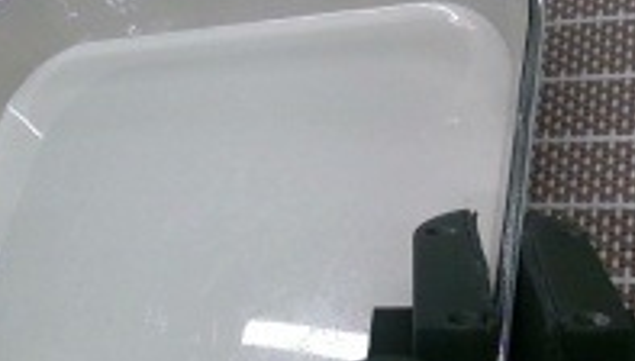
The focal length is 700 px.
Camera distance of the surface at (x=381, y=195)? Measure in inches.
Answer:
4.6 in.
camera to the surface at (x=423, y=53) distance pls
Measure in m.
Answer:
Its depth is about 0.131 m.
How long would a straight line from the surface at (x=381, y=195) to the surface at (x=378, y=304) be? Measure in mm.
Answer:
21 mm
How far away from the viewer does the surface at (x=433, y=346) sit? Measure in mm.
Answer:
It's roughly 72 mm from the lens.
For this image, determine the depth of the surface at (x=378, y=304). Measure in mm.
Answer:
Close to 104 mm.
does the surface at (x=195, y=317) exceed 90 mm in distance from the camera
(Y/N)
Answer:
Y
